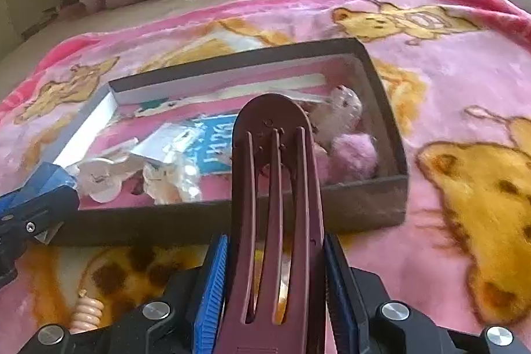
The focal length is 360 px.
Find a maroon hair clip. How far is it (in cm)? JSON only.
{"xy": [266, 351], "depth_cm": 7.9}
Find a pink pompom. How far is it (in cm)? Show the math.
Position in the image: (353, 158)
Edge pixels: (328, 158), (377, 156)
Span in pixels = √((377 − 328)² + (158 − 156)²) = 49 px
True span ≈ 3.0 cm
Distance from the camera = focal length × true span / span in pixels = 360 × 3.0 / 49 = 22.0 cm
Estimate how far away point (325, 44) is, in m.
0.36
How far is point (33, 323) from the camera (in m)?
0.18
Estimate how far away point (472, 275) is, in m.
0.16
